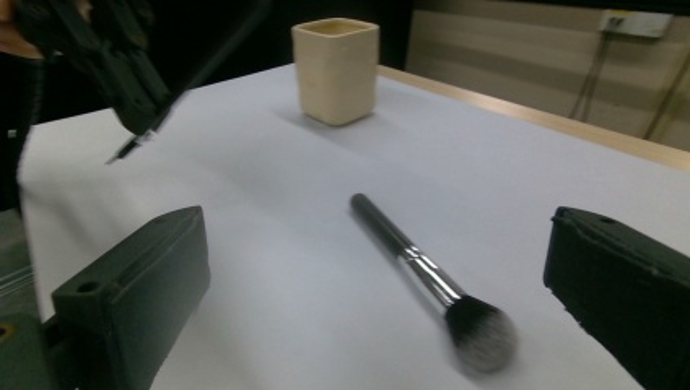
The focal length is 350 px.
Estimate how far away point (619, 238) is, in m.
0.071
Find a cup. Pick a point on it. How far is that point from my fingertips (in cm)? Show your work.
Where the fingertips would meet: pixel (372, 214), depth ≈ 11.2 cm
Cup: pixel (334, 43), depth ≈ 37.4 cm
Ahead = object depth − fingertip depth = 37.4 − 11.2 = 26.2 cm
Right of the fingertips ≈ -1.9 cm
Down from the fingertips ≈ -16.7 cm
Total distance = √(ahead² + right² + down²) = √(26.2² + (-1.9)² + (-16.7)²) = 31.1 cm
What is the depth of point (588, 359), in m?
0.193
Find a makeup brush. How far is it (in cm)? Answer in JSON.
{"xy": [480, 325], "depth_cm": 18.4}
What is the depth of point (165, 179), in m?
0.352
